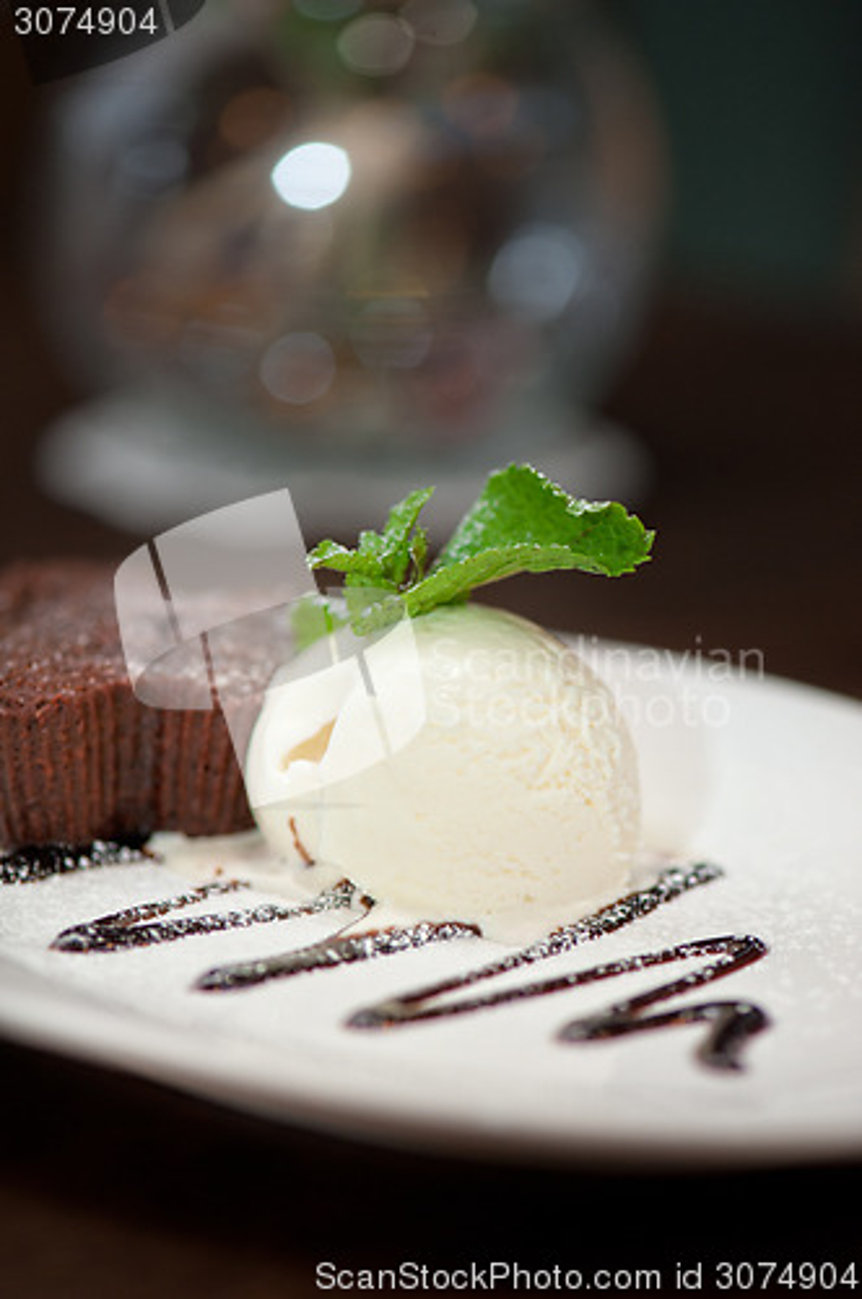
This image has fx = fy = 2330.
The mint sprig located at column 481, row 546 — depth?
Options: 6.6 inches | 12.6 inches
12.6 inches
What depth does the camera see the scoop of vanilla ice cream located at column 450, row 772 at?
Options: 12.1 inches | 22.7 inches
12.1 inches
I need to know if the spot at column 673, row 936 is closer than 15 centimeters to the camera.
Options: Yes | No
No
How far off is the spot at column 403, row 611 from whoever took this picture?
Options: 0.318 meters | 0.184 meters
0.318 meters
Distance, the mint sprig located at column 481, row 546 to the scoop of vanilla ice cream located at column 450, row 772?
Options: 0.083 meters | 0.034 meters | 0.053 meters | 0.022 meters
0.034 meters
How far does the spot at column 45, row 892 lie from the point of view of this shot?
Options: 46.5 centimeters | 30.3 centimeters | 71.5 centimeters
30.3 centimeters
